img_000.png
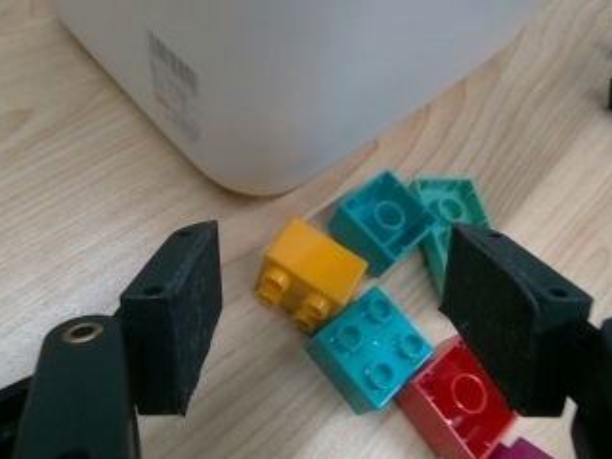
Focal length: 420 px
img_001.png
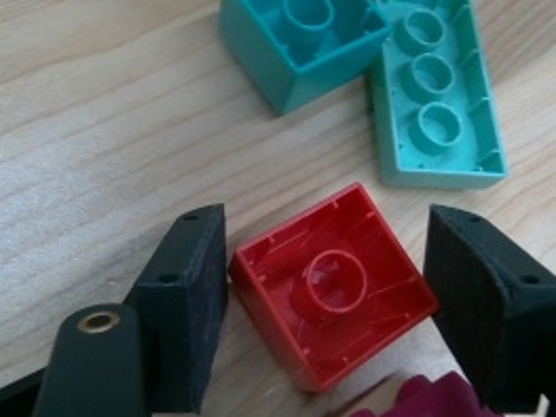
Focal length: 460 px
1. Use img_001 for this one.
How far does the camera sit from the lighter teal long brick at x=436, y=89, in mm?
133 millimetres
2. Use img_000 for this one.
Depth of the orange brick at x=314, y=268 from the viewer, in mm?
139 millimetres
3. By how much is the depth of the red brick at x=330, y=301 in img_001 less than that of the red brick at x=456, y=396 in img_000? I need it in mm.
56 millimetres
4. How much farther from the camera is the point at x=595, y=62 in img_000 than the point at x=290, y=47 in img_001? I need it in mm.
199 millimetres
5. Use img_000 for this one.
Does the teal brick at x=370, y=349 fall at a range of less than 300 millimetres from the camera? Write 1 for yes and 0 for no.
1
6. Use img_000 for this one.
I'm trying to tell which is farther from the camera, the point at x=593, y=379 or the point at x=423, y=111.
the point at x=423, y=111
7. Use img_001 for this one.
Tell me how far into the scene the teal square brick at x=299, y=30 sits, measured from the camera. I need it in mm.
113 millimetres
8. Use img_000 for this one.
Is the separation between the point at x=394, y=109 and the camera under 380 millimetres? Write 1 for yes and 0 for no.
1
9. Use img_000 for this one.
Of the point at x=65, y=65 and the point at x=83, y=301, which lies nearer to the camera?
the point at x=83, y=301
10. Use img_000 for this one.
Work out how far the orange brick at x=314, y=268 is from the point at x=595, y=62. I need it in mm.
311 millimetres
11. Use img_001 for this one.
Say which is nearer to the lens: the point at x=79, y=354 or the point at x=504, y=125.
the point at x=79, y=354
